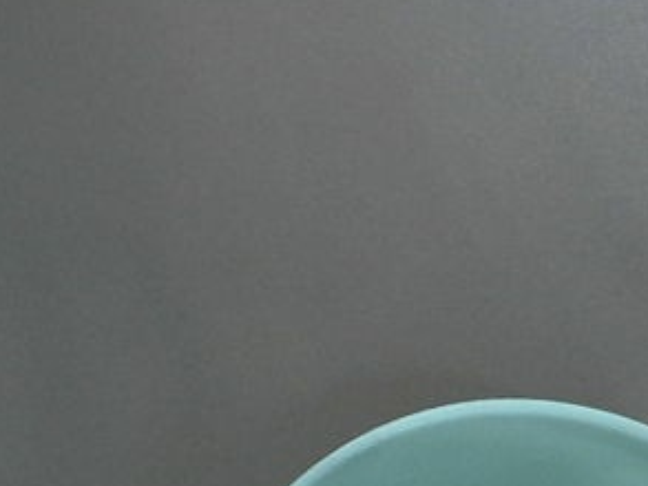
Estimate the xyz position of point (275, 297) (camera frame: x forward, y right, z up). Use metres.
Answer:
(0.281, -0.013, -0.015)

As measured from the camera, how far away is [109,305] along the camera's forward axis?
0.29m

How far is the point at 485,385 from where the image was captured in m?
0.26

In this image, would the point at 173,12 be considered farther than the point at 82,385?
Yes

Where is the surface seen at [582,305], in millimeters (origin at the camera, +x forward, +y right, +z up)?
(256, 66, -16)

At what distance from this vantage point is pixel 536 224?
0.27 meters

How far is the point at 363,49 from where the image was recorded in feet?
0.96

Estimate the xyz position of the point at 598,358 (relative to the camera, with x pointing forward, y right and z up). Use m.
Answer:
(0.252, 0.069, -0.029)

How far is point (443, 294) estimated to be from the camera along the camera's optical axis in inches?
10.53

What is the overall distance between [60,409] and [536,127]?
0.15m

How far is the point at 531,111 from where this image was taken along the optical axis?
0.901ft

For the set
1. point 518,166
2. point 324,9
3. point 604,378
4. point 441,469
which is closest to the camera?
point 441,469

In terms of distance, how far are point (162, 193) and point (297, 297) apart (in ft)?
0.17

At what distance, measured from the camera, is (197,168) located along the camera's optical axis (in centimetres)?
29.8

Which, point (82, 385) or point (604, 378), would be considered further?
point (82, 385)

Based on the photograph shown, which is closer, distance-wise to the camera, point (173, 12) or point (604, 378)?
point (604, 378)

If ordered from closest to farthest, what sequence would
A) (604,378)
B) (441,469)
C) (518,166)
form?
(441,469)
(604,378)
(518,166)

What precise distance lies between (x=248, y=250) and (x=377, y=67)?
64 millimetres

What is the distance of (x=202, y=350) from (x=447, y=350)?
68 millimetres

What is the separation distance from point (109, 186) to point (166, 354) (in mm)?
55

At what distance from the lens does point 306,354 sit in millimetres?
274

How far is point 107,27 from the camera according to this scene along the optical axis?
0.32 m

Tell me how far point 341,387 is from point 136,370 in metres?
0.06
